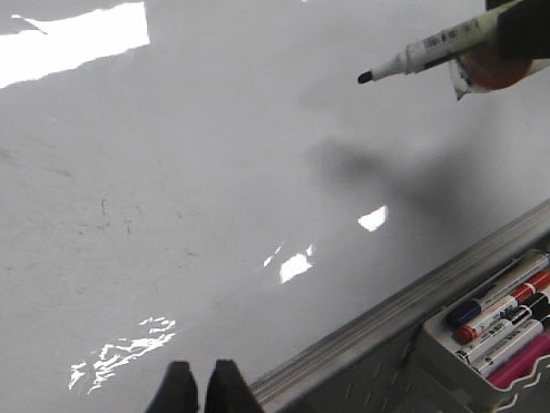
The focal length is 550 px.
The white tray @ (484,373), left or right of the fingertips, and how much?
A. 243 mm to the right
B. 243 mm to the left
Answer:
A
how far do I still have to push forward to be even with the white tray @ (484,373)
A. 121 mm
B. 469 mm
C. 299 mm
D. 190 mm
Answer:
C
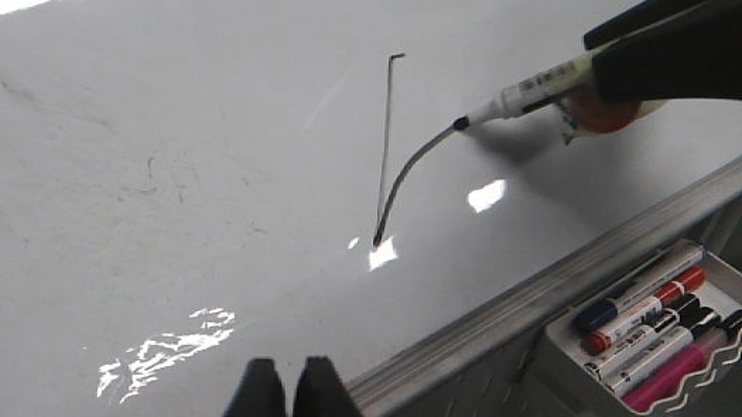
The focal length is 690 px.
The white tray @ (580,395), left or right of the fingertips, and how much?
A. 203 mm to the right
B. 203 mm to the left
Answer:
A
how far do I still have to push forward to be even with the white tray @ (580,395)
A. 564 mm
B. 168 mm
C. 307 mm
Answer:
C
